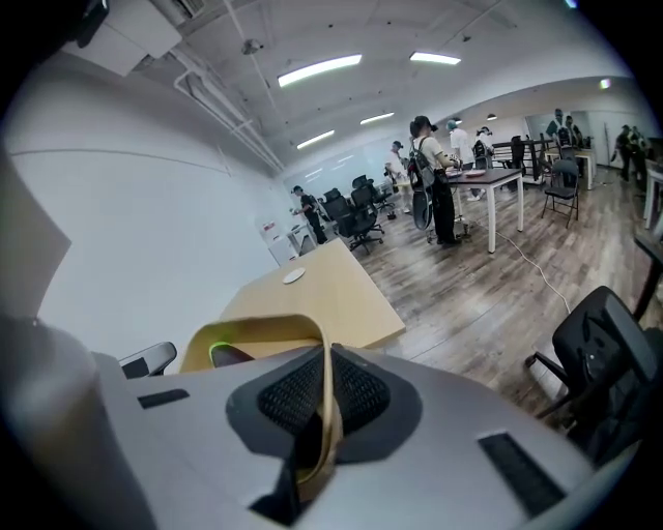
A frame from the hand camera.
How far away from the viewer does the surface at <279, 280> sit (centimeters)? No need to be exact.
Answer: 100 cm.
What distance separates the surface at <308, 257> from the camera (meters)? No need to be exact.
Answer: 1.13 m.
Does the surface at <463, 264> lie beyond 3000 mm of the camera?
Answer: No.
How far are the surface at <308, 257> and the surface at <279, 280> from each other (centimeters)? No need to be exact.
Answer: 27 cm.
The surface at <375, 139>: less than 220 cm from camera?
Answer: No.
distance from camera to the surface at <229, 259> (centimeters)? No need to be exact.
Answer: 129 cm.
